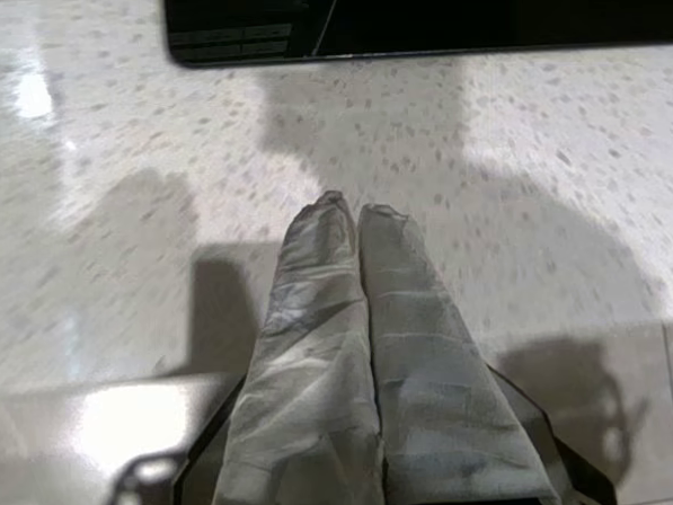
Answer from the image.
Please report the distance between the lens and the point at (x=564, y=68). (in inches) Close to 10.4 inches.
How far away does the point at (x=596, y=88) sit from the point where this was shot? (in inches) Roughly 10.4 inches from the viewpoint.
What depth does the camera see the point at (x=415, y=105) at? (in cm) I'd say 25.2 centimeters.
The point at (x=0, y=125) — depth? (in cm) It's 22.9 centimeters away.
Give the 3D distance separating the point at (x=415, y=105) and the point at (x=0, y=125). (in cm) The distance is about 13.6 centimeters.
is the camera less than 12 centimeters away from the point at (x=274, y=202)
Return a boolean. false
